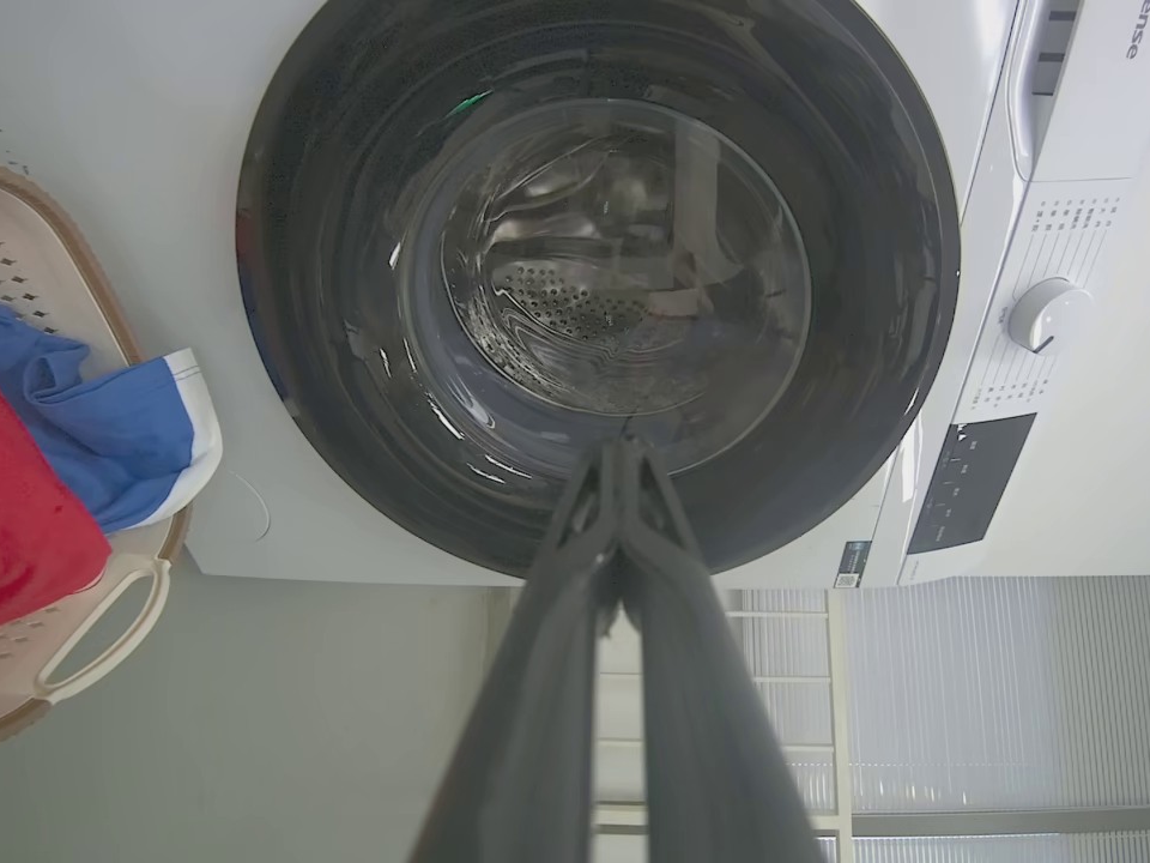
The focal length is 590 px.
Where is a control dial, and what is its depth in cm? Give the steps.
Pixel: (1045, 321)
Edge pixels: (1028, 350), (1067, 280)
Size in the image = sqrt((1067 - 1028)**2 + (350 - 280)**2) = 80 px
Actual size ~ 5.8 cm
Depth = focal length * actual size / size in the image = 590 * 5.8 / 80 = 42.8 cm
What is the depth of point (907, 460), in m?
0.516
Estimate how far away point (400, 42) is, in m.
0.326
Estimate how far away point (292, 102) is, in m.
0.339
